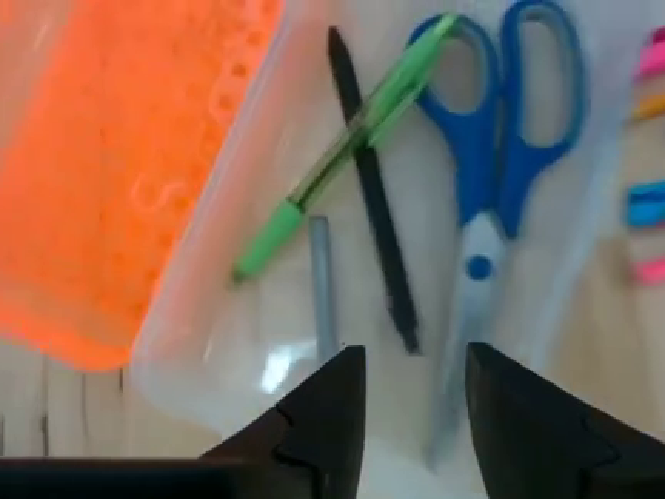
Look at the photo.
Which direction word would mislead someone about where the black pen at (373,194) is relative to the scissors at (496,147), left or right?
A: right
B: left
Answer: A
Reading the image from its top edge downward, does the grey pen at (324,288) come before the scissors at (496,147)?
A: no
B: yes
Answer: A
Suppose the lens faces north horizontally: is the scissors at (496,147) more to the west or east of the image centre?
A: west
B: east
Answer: B
